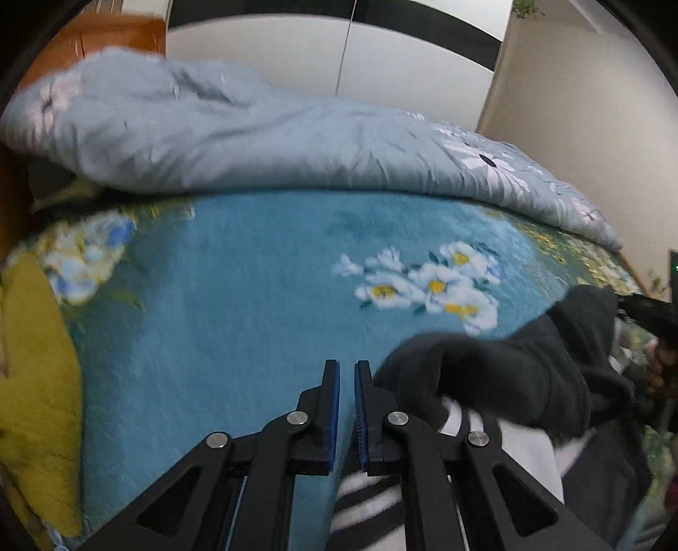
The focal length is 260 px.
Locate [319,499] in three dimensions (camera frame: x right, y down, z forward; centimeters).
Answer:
(-1.5, 12.8, 12.9)

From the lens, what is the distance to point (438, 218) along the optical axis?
380 millimetres

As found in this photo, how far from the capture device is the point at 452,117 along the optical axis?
1322mm

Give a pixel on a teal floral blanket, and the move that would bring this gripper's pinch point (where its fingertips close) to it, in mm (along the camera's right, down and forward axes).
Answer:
(237, 305), offset (-93, -28, 89)

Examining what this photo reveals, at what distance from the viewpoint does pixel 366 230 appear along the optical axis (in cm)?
32.5

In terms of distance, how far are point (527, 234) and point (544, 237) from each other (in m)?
0.072

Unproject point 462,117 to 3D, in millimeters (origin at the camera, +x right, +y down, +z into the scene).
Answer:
(804, -1222, 1321)

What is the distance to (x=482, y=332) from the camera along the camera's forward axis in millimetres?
247

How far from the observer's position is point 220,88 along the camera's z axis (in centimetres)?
44.7

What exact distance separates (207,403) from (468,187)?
0.511 m

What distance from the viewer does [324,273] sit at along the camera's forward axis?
264 millimetres

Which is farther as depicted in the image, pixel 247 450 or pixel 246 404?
pixel 246 404

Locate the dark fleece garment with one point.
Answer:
(509, 373)

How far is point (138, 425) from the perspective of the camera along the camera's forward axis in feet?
0.430

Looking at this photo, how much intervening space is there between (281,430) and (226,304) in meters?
0.177

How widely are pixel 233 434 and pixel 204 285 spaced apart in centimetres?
14.4

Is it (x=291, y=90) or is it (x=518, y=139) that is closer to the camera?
(x=291, y=90)

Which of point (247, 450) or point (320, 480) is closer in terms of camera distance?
point (247, 450)

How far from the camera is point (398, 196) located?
403 millimetres
